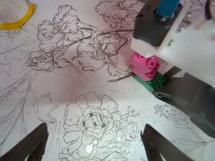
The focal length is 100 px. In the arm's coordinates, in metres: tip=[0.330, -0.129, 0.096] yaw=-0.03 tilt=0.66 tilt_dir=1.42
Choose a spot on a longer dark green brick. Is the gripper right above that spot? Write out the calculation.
Longer dark green brick: pixel (155, 82)
Where the gripper would land: (91, 112)
Offset right in the picture ≈ 0.112 m
Offset up in the picture ≈ 0.050 m
Picture right, in the arm's axes = (cos(yaw), sin(yaw)) = (cos(-0.03), sin(-0.03)) = (1.000, -0.030)
Picture up, in the arm's axes = (-sin(yaw), cos(yaw)) = (0.030, 1.000)
Move = offset right × picture right + offset up × picture up = 0.112 × (1.000, -0.030) + 0.050 × (0.030, 1.000) = (0.114, 0.047) m
Target = tip + move = (0.330, -0.129) + (0.114, 0.047) = (0.444, -0.082) m
Length of the move = √(0.114² + 0.047²) = 0.123 m
Lined up (within 0.02 m)? 0.123 ≥ 0.02, so no
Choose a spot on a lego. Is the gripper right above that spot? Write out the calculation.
Lego: pixel (147, 71)
Where the gripper would land: (91, 112)
Offset right in the picture ≈ 0.080 m
Offset up in the picture ≈ 0.062 m
Picture right, in the arm's axes = (cos(yaw), sin(yaw)) = (cos(-0.03), sin(-0.03)) = (1.000, -0.030)
Picture up, in the arm's axes = (-sin(yaw), cos(yaw)) = (0.030, 1.000)
Move = offset right × picture right + offset up × picture up = 0.080 × (1.000, -0.030) + 0.062 × (0.030, 1.000) = (0.082, 0.060) m
Target = tip + move = (0.330, -0.129) + (0.082, 0.060) = (0.412, -0.069) m
Length of the move = √(0.082² + 0.060²) = 0.102 m
Lined up (within 0.02 m)? 0.102 ≥ 0.02, so no
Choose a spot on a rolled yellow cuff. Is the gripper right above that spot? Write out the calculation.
Rolled yellow cuff: pixel (19, 22)
Where the gripper would land: (91, 112)
Offset right in the picture ≈ -0.136 m
Offset up in the picture ≈ 0.156 m
Picture right, in the arm's axes = (cos(yaw), sin(yaw)) = (cos(-0.03), sin(-0.03)) = (1.000, -0.030)
Picture up, in the arm's axes = (-sin(yaw), cos(yaw)) = (0.030, 1.000)
Move = offset right × picture right + offset up × picture up = -0.136 × (1.000, -0.030) + 0.156 × (0.030, 1.000) = (-0.131, 0.160) m
Target = tip + move = (0.330, -0.129) + (-0.131, 0.160) = (0.199, 0.031) m
Length of the move = √((-0.131)² + 0.160²) = 0.207 m
Lined up (within 0.02 m)? 0.207 ≥ 0.02, so no
